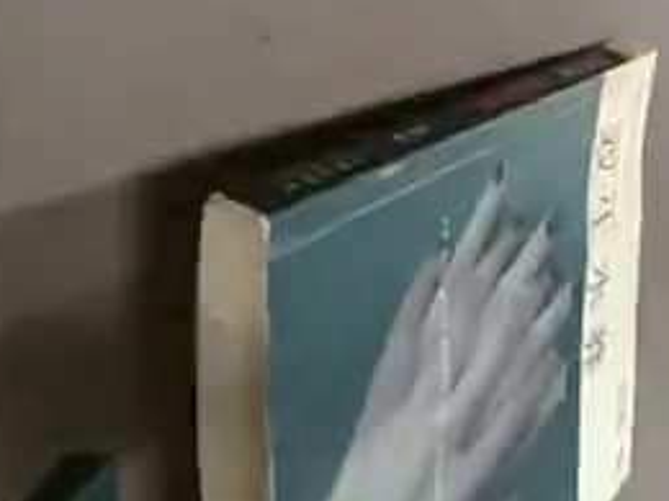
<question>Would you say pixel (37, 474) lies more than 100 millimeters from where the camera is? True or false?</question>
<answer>True</answer>
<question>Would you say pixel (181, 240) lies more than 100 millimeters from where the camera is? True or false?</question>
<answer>True</answer>
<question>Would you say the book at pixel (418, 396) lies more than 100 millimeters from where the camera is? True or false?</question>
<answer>True</answer>
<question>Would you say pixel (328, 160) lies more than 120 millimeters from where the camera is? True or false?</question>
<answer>True</answer>
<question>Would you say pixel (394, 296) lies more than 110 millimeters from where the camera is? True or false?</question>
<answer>True</answer>
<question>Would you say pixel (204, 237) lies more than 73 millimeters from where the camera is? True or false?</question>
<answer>True</answer>
